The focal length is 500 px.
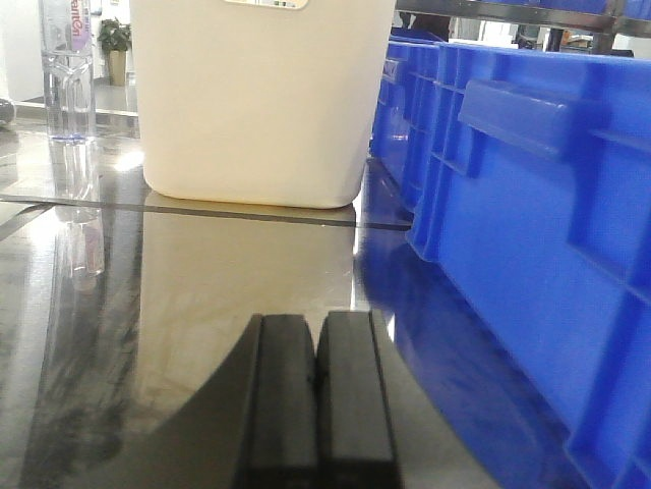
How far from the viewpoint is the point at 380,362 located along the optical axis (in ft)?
0.30

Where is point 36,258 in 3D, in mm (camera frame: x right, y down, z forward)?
(-200, 25, 358)

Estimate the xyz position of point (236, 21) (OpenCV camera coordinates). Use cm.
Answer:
(-6.8, -16.9, 42.4)

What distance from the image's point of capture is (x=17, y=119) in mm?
754

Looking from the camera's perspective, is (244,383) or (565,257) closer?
(244,383)

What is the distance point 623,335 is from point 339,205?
0.33 meters

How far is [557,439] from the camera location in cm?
23.5

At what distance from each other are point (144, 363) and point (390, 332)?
142 mm

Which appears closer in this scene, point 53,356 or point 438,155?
point 53,356

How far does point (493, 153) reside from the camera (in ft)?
1.00

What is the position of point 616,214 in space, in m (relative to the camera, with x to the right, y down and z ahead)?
(0.120, -0.003, 0.204)

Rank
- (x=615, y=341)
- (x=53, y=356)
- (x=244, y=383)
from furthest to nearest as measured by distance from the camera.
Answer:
(x=53, y=356)
(x=615, y=341)
(x=244, y=383)

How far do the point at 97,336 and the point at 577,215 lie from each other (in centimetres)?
25.1

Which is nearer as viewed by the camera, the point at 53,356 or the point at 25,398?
the point at 25,398

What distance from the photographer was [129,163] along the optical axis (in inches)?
23.59

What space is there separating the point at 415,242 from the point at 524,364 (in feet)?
0.53

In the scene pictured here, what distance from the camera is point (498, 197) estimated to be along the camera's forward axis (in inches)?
11.76

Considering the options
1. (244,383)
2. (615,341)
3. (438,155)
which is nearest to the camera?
(244,383)

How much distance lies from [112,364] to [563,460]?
0.22 m

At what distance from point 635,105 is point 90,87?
2.121 ft

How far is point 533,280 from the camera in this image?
0.26 m

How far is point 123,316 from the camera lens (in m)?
0.30

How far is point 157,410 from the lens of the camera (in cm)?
23.0
